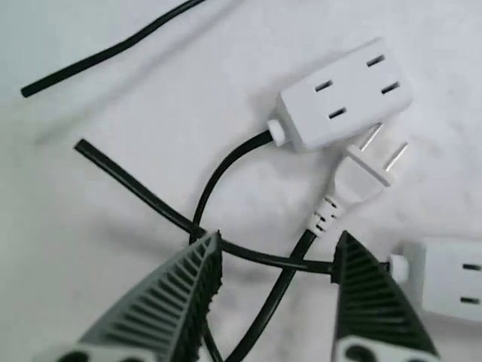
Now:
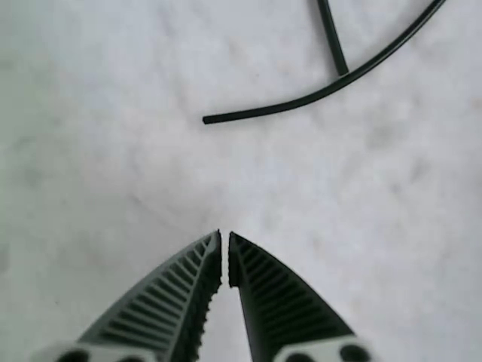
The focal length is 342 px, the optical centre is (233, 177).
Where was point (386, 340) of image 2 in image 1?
out of view
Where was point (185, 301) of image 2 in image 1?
on the gripper
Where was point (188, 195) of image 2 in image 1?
out of view
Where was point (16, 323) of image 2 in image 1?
out of view
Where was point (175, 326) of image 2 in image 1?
on the gripper
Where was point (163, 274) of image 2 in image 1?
on the gripper
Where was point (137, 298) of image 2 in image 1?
on the gripper
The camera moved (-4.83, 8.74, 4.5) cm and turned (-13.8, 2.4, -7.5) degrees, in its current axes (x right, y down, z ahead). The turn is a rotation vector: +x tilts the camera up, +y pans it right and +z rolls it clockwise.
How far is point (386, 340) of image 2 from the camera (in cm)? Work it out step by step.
In image 1: out of view, so can't triangulate
Depth by eye ≈ 13.2 cm
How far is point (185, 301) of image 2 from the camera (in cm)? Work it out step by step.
In image 1: it moves with the camera, so can't triangulate
Depth by eye ≈ 9.2 cm
